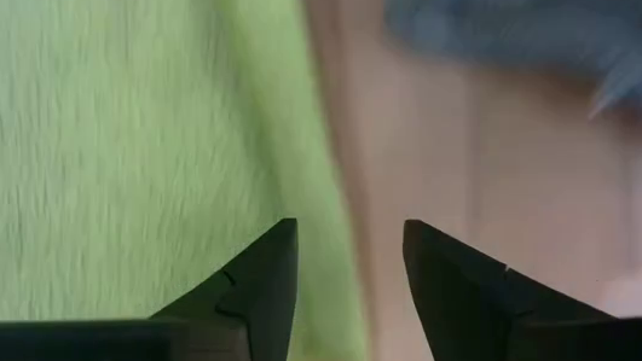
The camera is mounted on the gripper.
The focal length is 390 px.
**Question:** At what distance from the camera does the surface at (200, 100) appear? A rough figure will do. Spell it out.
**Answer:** six inches

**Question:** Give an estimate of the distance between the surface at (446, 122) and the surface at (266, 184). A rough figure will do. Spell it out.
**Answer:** three inches

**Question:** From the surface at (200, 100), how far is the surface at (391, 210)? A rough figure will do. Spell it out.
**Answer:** three inches

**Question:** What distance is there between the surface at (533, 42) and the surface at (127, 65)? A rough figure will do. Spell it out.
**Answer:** six inches

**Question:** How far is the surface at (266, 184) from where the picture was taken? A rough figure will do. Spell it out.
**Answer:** six inches

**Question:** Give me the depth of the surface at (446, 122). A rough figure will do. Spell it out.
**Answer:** five inches

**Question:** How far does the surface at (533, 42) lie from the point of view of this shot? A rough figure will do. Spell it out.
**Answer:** five inches

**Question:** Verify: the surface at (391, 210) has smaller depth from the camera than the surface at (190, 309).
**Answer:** nope

